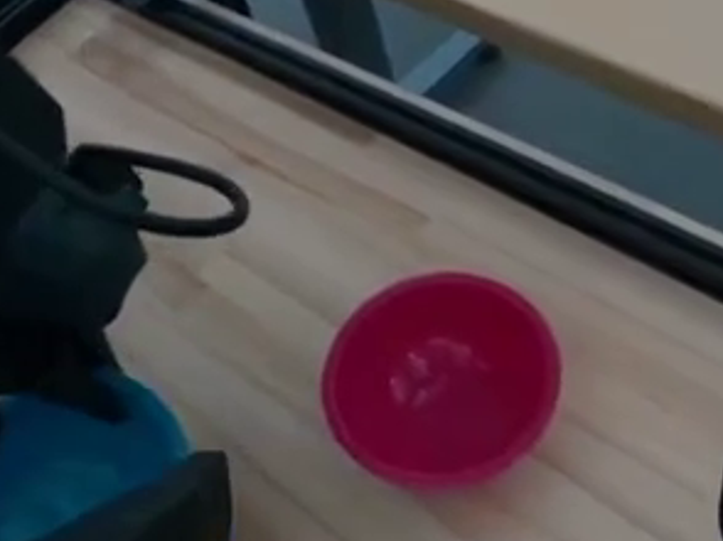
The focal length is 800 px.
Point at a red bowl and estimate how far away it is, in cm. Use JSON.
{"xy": [446, 365], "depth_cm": 42.7}
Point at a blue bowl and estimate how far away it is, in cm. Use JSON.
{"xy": [75, 461], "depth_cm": 40.6}
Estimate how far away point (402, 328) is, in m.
0.424
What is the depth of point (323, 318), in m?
0.480
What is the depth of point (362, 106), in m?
0.549
